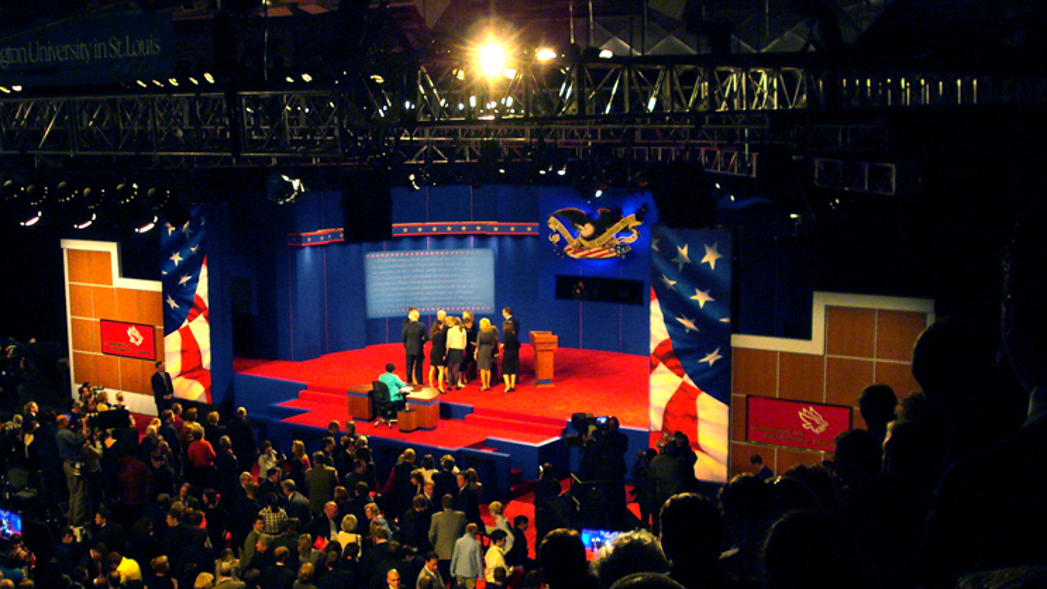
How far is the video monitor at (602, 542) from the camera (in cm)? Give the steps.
Edge pixels: (580, 533), (624, 533)
True span ≈ 34.9 cm
Span in pixels = 624 - 580 = 44 px
Focal length ≈ 1130 px
Distance from the camera = focal length · true span / span in pixels = 1130 · 34.9 / 44 = 896.3 cm
